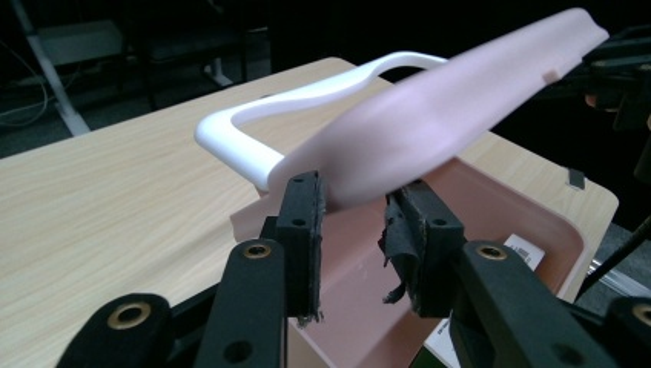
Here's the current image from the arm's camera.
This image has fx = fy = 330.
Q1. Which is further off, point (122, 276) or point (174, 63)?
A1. point (174, 63)

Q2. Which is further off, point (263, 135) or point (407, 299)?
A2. point (263, 135)

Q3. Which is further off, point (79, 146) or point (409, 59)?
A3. point (79, 146)

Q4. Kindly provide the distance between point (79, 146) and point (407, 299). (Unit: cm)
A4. 47.7 cm

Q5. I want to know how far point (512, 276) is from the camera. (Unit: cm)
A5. 6.3 cm

